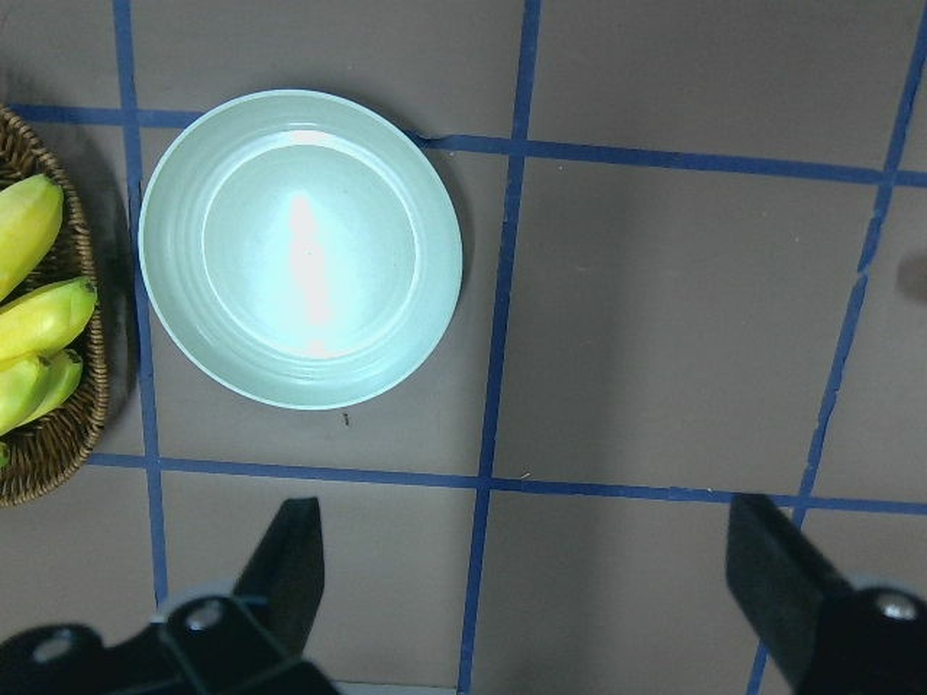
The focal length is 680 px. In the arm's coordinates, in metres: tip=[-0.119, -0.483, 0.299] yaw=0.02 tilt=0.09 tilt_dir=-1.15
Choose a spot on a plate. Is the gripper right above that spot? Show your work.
Plate: at (300, 232)
Where the gripper would land: (485, 273)
Error right in the image ≈ -0.116 m
Error up in the image ≈ 0.030 m
Image right, in the arm's axes = (cos(yaw), sin(yaw)) = (cos(0.02), sin(0.02)) = (1.000, 0.020)
Image up, in the arm's axes = (-sin(yaw), cos(yaw)) = (-0.020, 1.000)
Move = error right * image right + error up * image up = -0.116 * (1.000, 0.020) + 0.030 * (-0.020, 1.000) = (-0.117, 0.028) m
Goal = tip + move = (-0.119, -0.483) + (-0.117, 0.028) = (-0.236, -0.455) m
Distance to move = sqrt((-0.117)^2 + 0.028^2) = 0.120 m
Lined up (within 0.02 m)? 0.120 >= 0.02, so no
